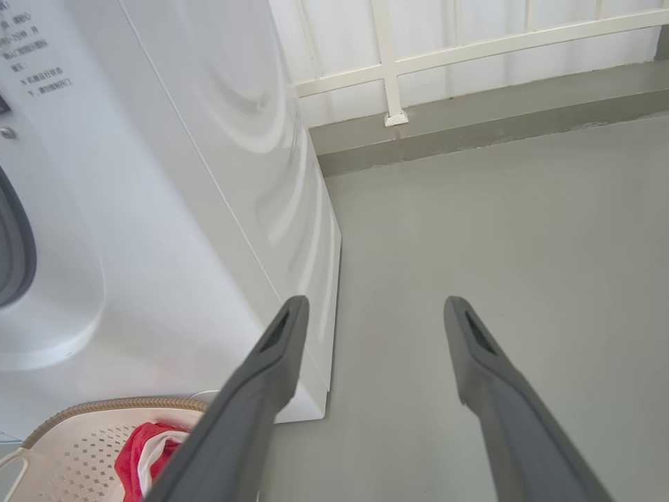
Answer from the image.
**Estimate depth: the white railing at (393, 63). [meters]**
0.886 m

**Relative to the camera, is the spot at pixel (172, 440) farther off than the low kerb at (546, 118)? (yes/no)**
no

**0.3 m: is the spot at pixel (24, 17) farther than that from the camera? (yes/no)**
no

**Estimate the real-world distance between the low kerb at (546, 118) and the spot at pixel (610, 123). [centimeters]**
15.8 cm

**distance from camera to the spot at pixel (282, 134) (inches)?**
18.4 in

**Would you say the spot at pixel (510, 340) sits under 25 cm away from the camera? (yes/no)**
no

